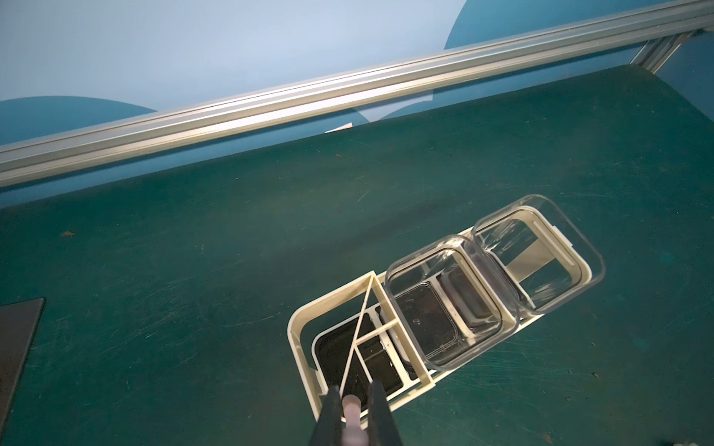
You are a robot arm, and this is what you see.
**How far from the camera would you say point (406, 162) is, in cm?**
38.0 centimetres.

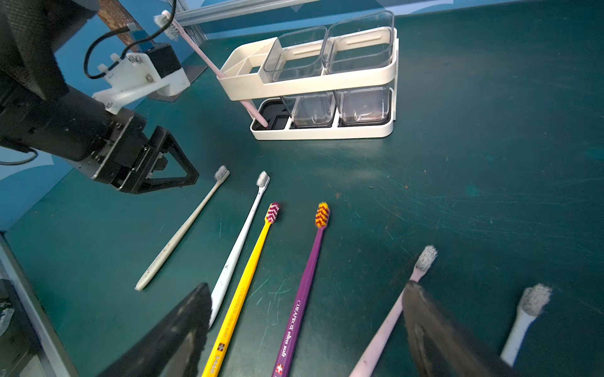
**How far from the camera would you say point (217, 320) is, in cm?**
22.6 centimetres.

